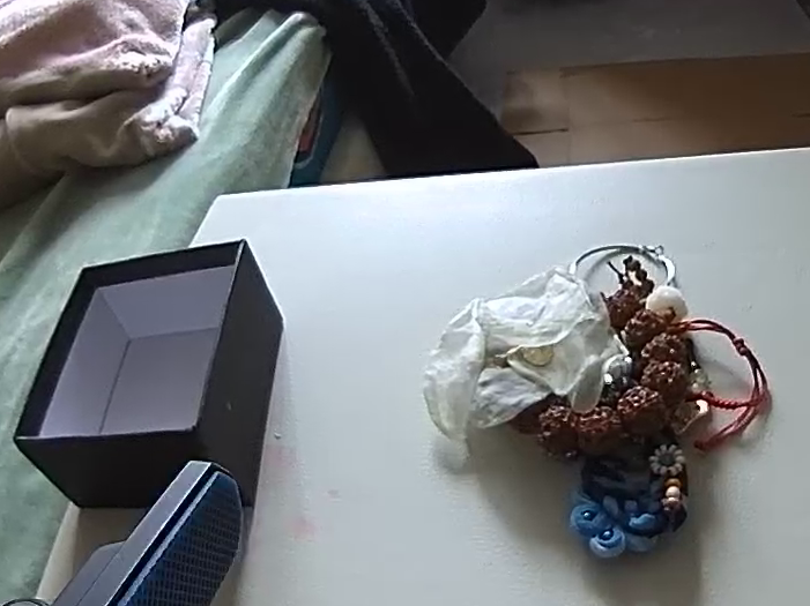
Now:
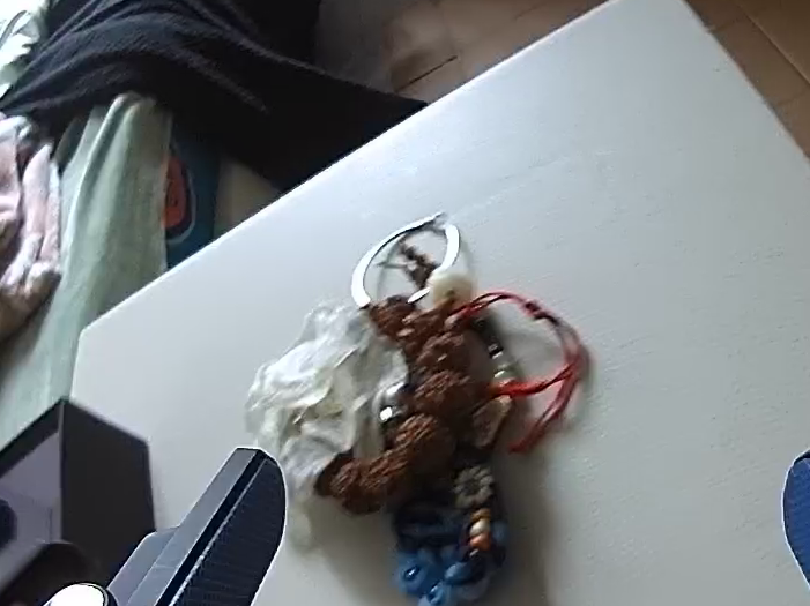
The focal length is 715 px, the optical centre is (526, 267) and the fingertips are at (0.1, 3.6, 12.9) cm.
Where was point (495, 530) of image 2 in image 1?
[682, 499]
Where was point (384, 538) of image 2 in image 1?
[567, 481]
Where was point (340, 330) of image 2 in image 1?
[580, 297]
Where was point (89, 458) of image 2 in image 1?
[250, 308]
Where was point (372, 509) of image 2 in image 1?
[572, 450]
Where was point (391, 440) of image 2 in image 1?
[612, 399]
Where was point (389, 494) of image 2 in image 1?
[598, 442]
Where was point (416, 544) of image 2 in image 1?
[602, 491]
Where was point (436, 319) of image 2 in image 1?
[662, 322]
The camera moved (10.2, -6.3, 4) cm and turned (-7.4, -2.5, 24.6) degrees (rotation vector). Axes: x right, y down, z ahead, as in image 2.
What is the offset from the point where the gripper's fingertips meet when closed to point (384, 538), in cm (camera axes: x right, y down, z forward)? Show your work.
Match in image 1: (567, 481)
Lens distortion: noticeable, but triangulation still works here
Without the rotation = (567, 481) rotated by (7.4, 2.5, -24.6) degrees = (660, 345)
Parallax in x = 660 - 384 = 276 px
Pixels from centre = 660 - 526 = 134 px
Depth = (focal length * move right - pixels from centre * move ahead) / parallax = (715 * 10.2 - 134 * 4) / 276 = (7293 - 536) / 276 = 6757 / 276 = 24.5 cm
Right of the camera ≈ -5.2 cm
Down from the camera ≈ 10.0 cm
Offset = (right, down, depth) - fingertips = (-5.2, 10.0, 24.5) - (0.1, 3.6, 12.9) = (-5.3, 6.4, 11.6) cm
If I closed now, would that point be between the fingertips? no
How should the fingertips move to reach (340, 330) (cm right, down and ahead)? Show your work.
Match in image 1: (580, 297)
Lens distortion: small
Without the rotation = (580, 297) rotated by (7.4, 2.5, -24.6) degrees = (599, 175)
Parallax in x = 599 - 340 = 259 px
Pixels from centre = 599 - 526 = 73 px
Depth = (focal length * move right - pixels from centre * move ahead) / parallax = (715 * 10.2 - 73 * 4) / 259 = (7293 - 292) / 259 = 7001 / 259 = 27.0 cm
Right of the camera ≈ -7.2 cm
Down from the camera ≈ 2.5 cm
Offset = (right, down, depth) - fingertips = (-7.2, 2.5, 27.0) - (0.1, 3.6, 12.9) = (-7.3, -1.1, 14.1) cm
If I closed now, would that point be between the fingertips? no
